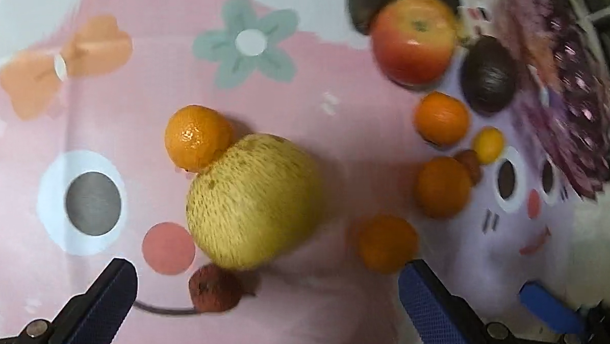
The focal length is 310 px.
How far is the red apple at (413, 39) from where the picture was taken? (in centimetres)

17.5

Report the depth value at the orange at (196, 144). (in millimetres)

159

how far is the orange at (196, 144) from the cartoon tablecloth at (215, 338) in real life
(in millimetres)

129

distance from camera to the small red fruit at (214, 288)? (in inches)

6.5

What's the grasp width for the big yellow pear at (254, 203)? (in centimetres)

6.9

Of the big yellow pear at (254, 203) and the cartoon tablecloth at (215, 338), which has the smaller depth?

big yellow pear

